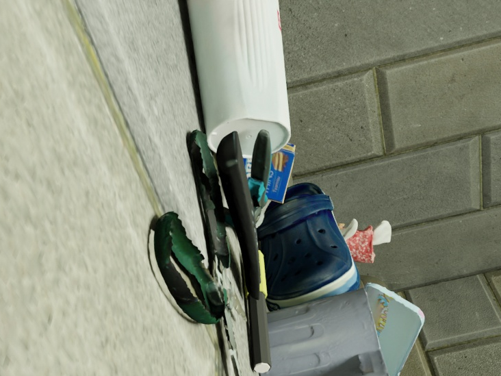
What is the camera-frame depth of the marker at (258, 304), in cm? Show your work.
Edge pixels: (257, 251), (265, 372)
True span parallel to the image plane ≈ 10.4 cm
Span in the image = √((265 - 257)² + (372 - 251)²) = 121 px
Focal length ≈ 630 px
Depth = focal length · true span / span in the image = 630 · 10.4 / 121 = 54.1 cm
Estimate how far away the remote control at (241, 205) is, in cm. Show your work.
Edge pixels: (225, 138), (259, 295)
True span parallel to the image plane ≈ 12.4 cm
Span in the image = √((259 - 225)² + (295 - 138)²) = 161 px
Depth = focal length · true span / span in the image = 630 · 12.4 / 161 = 48.5 cm
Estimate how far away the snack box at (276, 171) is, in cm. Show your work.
Edge pixels: (283, 146), (283, 202)
True span parallel to the image plane ≈ 6.3 cm
Span in the image = 202 - 146 = 56 px
Depth = focal length · true span / span in the image = 630 · 6.3 / 56 = 70.9 cm
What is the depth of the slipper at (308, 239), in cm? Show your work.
Edge pixels: (290, 186), (318, 299)
True span parallel to the image plane ≈ 12.9 cm
Span in the image = √((318 - 290)² + (299 - 186)²) = 116 px
Depth = focal length · true span / span in the image = 630 · 12.9 / 116 = 70.1 cm
